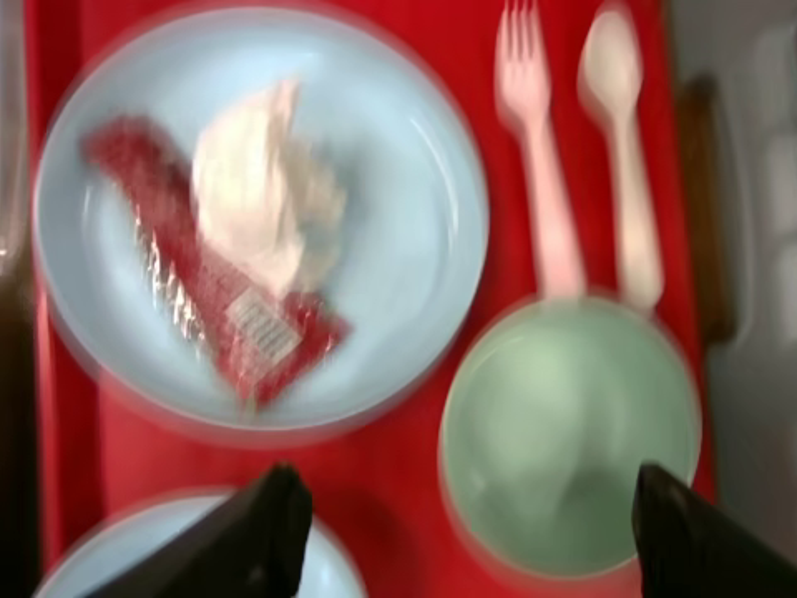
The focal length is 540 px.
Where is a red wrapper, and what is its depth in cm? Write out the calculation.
Pixel: (269, 338)
Edges: (86, 141), (303, 372)
Apparent span = √((303 − 86)² + (372 − 141)²) = 317 px
True span ≈ 13.3 cm
Distance from the camera = focal length × true span ÷ apparent span = 540 × 13.3 ÷ 317 = 22.7 cm
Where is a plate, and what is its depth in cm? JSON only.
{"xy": [377, 117], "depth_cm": 26.2}
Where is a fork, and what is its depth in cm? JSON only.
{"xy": [522, 72], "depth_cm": 28.1}
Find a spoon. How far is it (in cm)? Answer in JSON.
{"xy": [610, 67], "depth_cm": 29.2}
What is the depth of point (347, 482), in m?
0.25
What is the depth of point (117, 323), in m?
0.22
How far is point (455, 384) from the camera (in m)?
0.24
